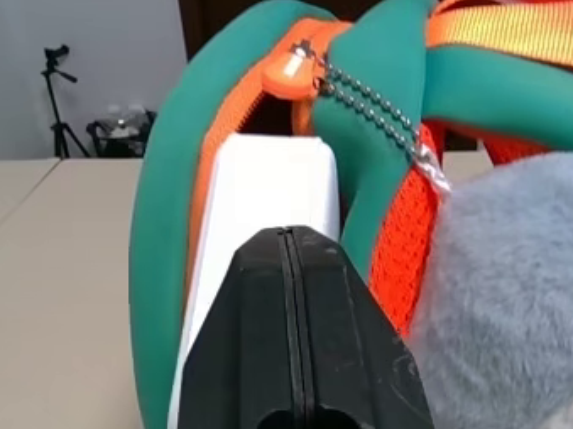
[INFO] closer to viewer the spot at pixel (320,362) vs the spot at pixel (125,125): The spot at pixel (320,362).
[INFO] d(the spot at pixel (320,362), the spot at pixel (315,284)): 16 mm.
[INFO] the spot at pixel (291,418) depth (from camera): 79 mm.
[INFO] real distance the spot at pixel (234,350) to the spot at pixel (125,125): 2474 mm.
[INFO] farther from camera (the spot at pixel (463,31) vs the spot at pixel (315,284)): The spot at pixel (463,31).
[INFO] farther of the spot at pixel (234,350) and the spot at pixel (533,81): The spot at pixel (533,81).
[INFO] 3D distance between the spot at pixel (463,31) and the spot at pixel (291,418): 156 mm.
